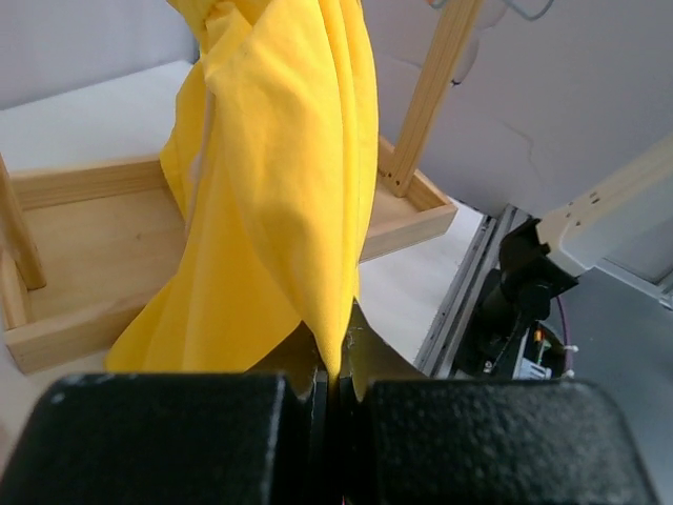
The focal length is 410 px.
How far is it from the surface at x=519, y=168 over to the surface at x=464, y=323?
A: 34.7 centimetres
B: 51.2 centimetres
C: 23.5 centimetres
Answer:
A
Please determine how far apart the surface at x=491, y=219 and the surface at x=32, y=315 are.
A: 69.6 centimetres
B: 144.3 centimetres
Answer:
A
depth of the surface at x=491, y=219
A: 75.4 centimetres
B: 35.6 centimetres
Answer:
A
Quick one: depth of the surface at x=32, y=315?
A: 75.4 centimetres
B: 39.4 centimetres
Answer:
B
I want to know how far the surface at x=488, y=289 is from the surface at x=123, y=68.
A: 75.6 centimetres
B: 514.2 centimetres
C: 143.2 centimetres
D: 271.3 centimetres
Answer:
A
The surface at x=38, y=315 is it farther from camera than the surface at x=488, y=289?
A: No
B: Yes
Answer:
A
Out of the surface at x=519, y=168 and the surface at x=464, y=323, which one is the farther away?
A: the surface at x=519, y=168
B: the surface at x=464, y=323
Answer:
A
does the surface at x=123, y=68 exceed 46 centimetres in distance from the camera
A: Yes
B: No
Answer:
A
